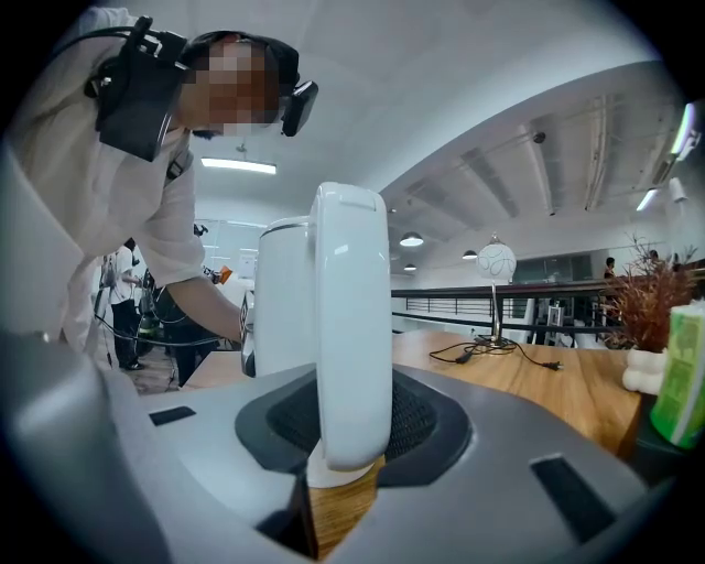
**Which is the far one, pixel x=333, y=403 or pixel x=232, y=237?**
pixel x=232, y=237

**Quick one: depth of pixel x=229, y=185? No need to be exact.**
2.8 metres

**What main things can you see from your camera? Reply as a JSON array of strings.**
["white appliance", "person with head-mounted gear", "wooden table", "table lamp", "black cable with plug", "reddish plant in white pot", "green and white package", "railing", "ceiling lights", "gripper jaws"]

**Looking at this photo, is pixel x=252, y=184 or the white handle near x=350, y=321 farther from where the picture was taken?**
pixel x=252, y=184

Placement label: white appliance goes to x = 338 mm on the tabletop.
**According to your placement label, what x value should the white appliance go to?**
338 mm

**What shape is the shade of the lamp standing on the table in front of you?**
Round, like a ball

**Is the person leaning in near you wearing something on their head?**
Yes, the person has gear strapped to their head.

